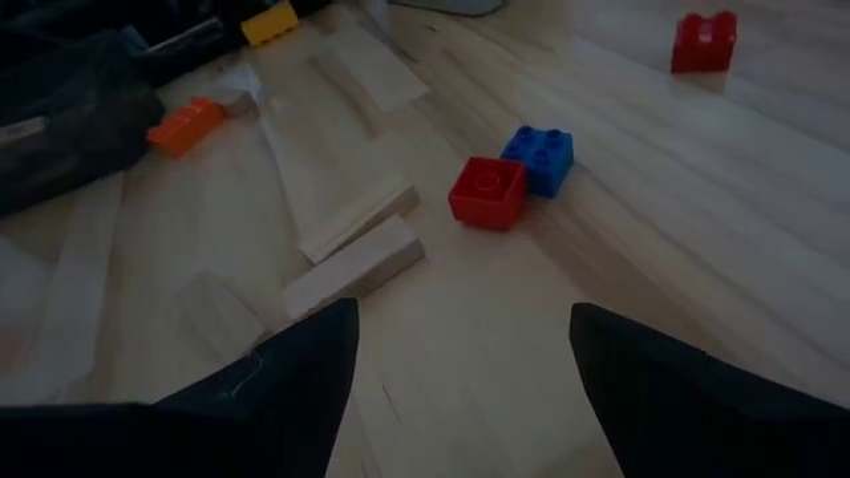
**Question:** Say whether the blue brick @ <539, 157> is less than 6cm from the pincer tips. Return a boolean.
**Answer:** false

